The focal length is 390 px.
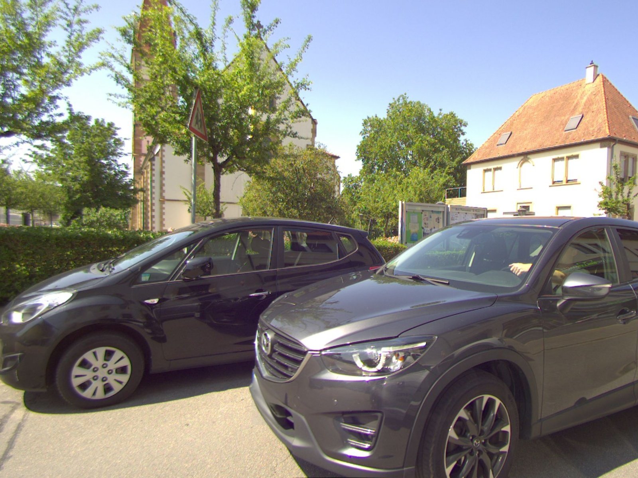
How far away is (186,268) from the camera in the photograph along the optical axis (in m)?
3.58

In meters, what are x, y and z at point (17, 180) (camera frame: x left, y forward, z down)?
(18.60, 25.40, -3.48)

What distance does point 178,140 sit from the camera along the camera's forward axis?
7066 millimetres

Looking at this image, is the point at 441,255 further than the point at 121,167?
No

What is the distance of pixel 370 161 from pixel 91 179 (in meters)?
34.9

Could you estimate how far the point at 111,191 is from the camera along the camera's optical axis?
3785 centimetres

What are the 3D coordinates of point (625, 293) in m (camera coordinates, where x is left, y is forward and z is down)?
(-2.12, 2.59, 0.36)

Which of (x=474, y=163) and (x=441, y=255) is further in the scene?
(x=474, y=163)

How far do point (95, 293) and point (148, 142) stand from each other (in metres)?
5.22

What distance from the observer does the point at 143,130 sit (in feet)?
24.9

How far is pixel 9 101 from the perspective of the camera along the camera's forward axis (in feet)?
17.6

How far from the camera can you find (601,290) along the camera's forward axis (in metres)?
2.45

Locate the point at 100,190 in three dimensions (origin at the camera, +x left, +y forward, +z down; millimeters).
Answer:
(21272, 39730, -4529)

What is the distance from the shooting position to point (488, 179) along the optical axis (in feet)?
110

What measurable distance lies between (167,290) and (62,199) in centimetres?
3602

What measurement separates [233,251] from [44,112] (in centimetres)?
393

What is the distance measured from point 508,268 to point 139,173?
50507mm

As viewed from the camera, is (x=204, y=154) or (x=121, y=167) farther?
(x=121, y=167)

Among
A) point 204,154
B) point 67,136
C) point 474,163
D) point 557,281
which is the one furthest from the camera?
point 67,136

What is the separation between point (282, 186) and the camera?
16.9 metres

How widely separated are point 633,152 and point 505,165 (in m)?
8.54

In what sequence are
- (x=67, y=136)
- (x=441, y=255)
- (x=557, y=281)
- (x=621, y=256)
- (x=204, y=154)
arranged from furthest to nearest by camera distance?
(x=67, y=136) > (x=204, y=154) > (x=441, y=255) > (x=621, y=256) > (x=557, y=281)

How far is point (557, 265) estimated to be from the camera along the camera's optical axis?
2.83 metres
